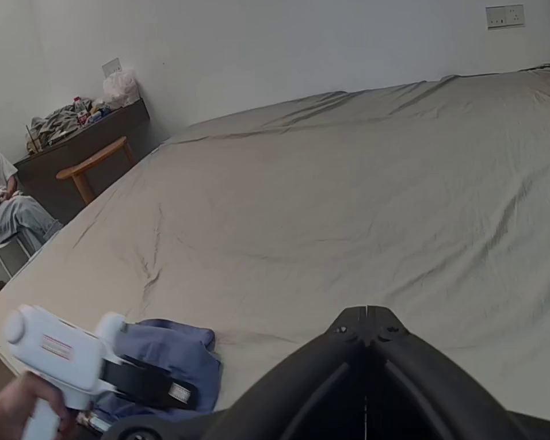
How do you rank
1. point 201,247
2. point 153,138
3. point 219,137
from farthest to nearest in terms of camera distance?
point 153,138, point 219,137, point 201,247

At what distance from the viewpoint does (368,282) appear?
0.469m

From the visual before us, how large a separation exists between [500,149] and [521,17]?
2.946 feet

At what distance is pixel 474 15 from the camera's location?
3.239 feet

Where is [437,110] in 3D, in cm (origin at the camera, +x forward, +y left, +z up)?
(91.4, -51.5, 35.2)

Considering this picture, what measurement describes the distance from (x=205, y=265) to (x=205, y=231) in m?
0.126

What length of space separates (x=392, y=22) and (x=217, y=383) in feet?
4.583

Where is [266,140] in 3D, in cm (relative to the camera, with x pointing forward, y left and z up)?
(116.0, 3.8, 28.4)

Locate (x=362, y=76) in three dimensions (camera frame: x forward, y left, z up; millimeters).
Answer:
(1340, -378, 648)

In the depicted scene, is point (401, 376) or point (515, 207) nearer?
point (401, 376)

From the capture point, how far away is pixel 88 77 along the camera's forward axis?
192.5cm

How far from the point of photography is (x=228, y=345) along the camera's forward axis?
0.469 m

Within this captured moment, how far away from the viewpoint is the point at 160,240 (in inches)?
31.47

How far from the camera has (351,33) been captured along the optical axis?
1237mm

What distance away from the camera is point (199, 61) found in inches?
62.14

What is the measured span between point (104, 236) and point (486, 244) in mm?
983

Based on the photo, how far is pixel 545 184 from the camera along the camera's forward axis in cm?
46.3

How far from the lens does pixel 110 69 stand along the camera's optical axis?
182.1cm

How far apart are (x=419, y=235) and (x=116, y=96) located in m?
1.852

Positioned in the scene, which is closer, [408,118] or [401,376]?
[401,376]

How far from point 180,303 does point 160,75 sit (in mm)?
1555

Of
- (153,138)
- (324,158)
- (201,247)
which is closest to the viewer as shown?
(201,247)
